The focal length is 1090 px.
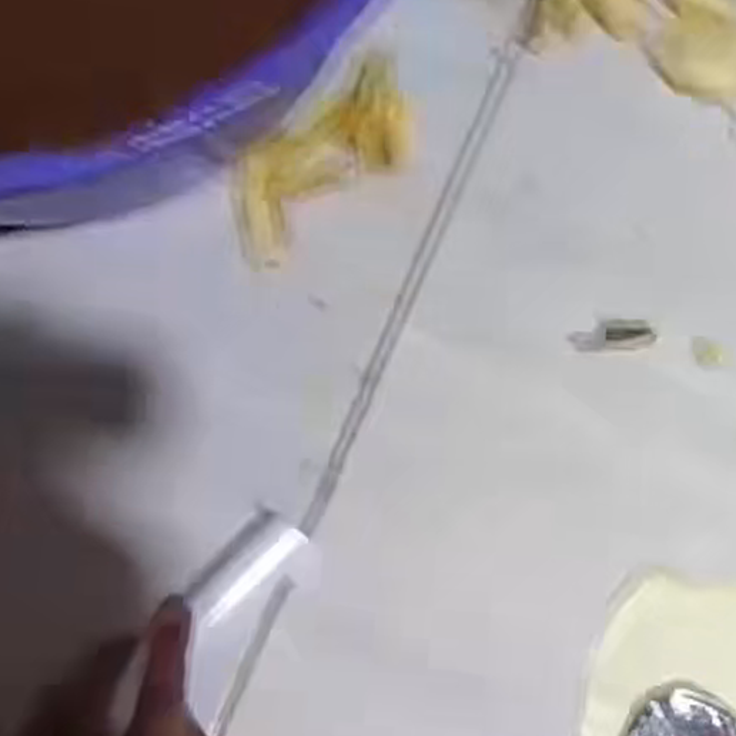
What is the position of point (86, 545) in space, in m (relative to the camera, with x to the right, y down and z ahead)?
(-0.137, 0.087, 0.543)

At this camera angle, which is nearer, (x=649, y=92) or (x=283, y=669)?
(x=283, y=669)

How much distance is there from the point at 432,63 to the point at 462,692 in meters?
0.33

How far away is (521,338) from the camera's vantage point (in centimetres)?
55.0

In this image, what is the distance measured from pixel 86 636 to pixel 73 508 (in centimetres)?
6.5

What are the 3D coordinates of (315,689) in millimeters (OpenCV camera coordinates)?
(-22, 140, 472)

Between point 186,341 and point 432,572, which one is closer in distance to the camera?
point 432,572

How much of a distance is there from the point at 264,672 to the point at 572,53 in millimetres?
367

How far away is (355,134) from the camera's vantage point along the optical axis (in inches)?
23.08

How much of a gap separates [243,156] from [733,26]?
0.915 feet

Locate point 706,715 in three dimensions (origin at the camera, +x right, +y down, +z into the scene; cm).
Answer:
(15.8, 16.2, 49.3)

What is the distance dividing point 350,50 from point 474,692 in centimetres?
34.0

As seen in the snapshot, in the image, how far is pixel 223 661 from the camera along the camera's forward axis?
1.643 feet

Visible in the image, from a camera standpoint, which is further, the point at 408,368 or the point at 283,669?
the point at 408,368

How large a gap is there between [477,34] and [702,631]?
33.8 cm

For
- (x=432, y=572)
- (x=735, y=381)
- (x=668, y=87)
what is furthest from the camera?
(x=668, y=87)

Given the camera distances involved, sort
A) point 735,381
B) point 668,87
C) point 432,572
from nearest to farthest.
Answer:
point 432,572 → point 735,381 → point 668,87

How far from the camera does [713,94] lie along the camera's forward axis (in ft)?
1.94

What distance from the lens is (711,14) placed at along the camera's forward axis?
0.60 metres

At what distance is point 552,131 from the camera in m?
0.59

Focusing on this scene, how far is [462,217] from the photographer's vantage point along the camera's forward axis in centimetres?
57.4

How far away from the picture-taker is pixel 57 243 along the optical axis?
558 millimetres

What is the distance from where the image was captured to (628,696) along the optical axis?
1.619 feet
